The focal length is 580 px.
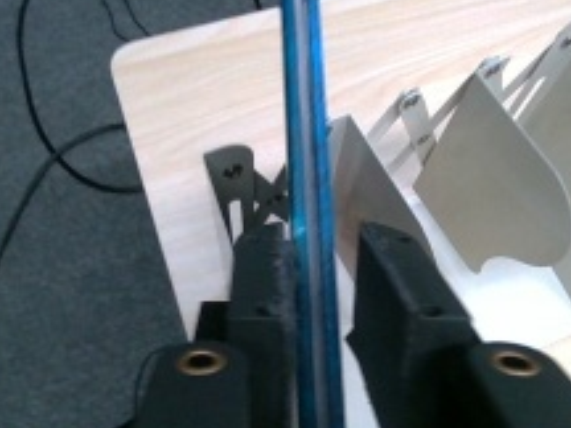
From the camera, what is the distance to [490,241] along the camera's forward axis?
357mm

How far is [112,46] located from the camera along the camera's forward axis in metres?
1.311

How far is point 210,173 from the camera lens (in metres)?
0.261

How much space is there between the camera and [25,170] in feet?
3.819

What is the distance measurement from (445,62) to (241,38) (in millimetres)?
177

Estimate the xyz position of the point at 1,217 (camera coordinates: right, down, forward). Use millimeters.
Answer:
(-561, 8, 1116)

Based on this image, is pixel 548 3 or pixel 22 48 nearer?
pixel 548 3

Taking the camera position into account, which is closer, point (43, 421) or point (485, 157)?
point (485, 157)

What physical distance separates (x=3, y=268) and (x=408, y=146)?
37.33 inches

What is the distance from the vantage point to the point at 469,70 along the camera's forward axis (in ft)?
1.635

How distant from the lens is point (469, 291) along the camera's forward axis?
1.343 feet

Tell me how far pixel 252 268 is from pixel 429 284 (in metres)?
0.028

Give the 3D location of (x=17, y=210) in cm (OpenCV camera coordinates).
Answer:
(-53.2, -0.7, 112.4)

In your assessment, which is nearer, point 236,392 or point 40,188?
point 236,392

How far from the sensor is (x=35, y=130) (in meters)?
1.204

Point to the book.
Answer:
(300, 75)

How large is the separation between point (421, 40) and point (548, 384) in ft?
1.581

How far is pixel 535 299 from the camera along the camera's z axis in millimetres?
409
